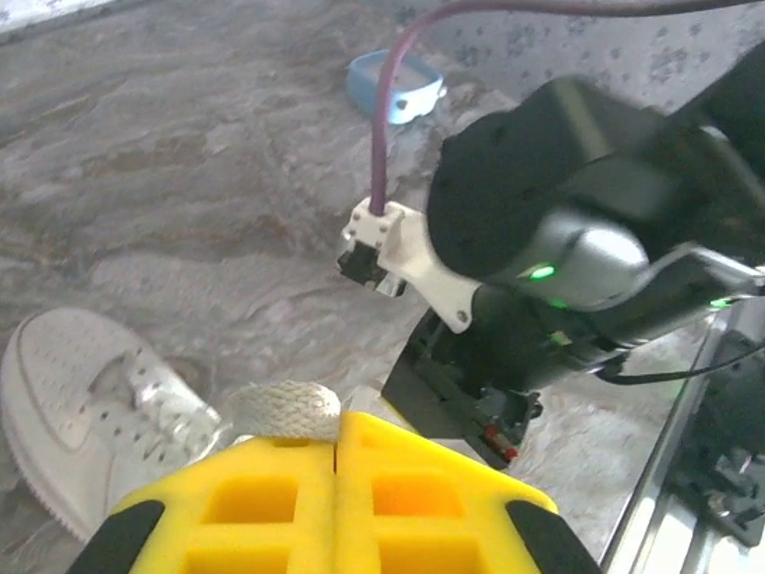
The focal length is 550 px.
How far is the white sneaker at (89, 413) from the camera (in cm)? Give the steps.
Real size ~ 10.6 cm
Endpoints: (25, 478), (152, 350)
Size in the image = sqrt((152 - 25)**2 + (478 - 350)**2) = 180 px
Depth = focal length * real size / size in the image = 550 * 10.6 / 180 = 32.4 cm
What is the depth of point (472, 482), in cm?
6.7
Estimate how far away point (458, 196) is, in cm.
18.9
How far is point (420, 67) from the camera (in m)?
0.636
